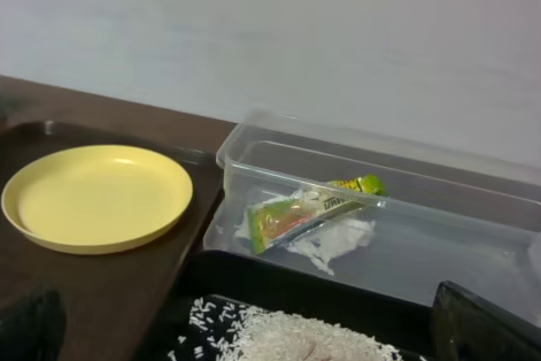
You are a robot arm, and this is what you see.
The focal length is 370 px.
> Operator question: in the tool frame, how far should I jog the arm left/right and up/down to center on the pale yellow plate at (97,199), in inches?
Left: 6.1 in, then down: 4.4 in
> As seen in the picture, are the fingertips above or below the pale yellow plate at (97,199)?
Below
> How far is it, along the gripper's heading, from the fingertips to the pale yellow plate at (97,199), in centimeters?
27.9 cm
